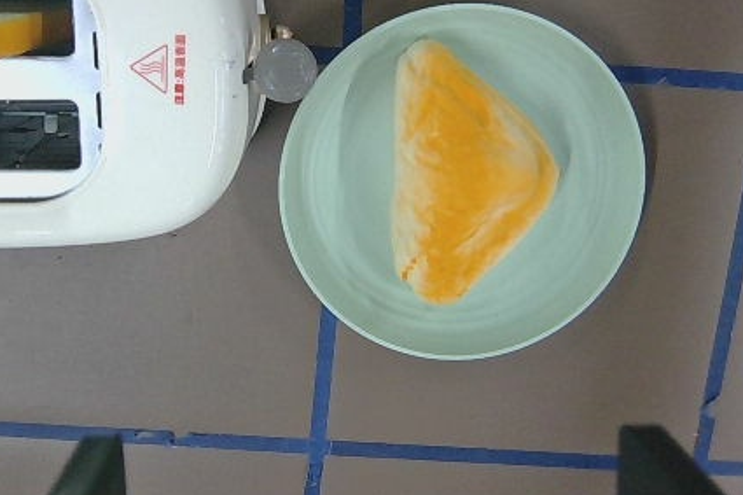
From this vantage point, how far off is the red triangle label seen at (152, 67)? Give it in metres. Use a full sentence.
The camera sees the red triangle label seen at (152, 67) at a depth of 0.289 metres.

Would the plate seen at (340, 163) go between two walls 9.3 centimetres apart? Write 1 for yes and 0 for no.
0

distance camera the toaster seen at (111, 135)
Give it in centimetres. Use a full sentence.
From where the picture was taken, the toaster seen at (111, 135) is about 29.5 centimetres away.

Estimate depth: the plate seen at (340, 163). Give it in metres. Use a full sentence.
The distance between the lens and the plate seen at (340, 163) is 0.451 metres.

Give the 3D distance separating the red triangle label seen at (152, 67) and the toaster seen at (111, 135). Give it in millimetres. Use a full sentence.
Taking depth into account, the red triangle label seen at (152, 67) and the toaster seen at (111, 135) are 30 millimetres apart.

